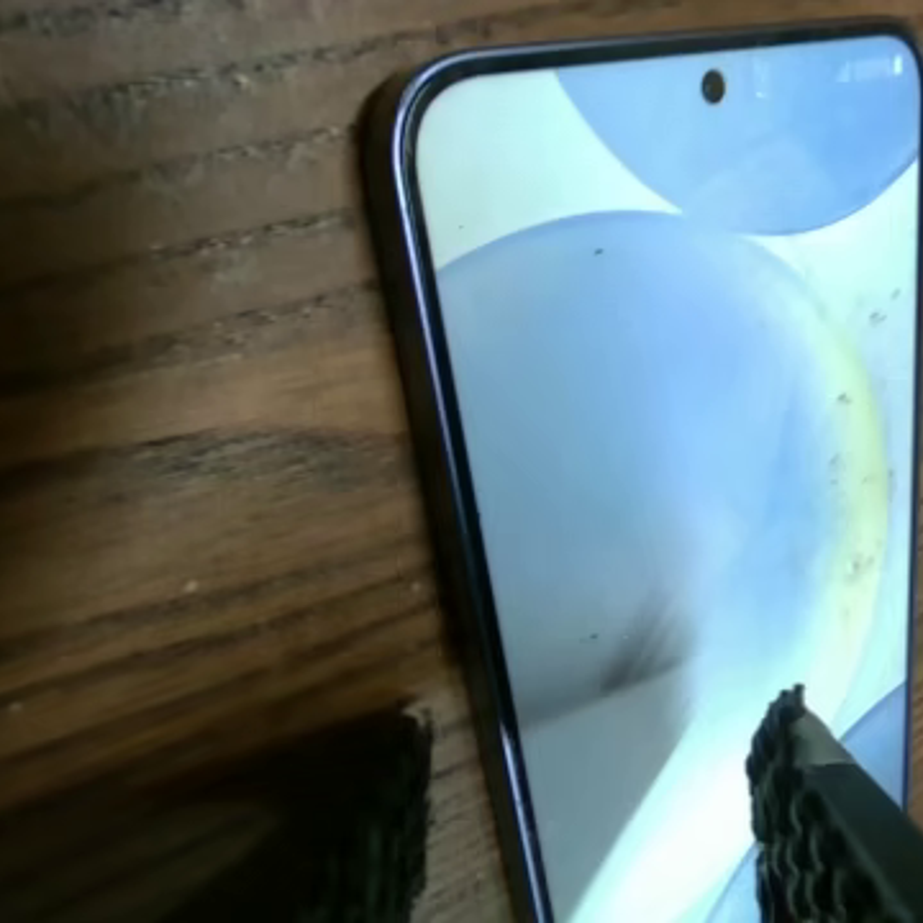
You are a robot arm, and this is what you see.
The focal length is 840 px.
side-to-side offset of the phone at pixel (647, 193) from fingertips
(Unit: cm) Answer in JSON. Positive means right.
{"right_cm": 1.0}

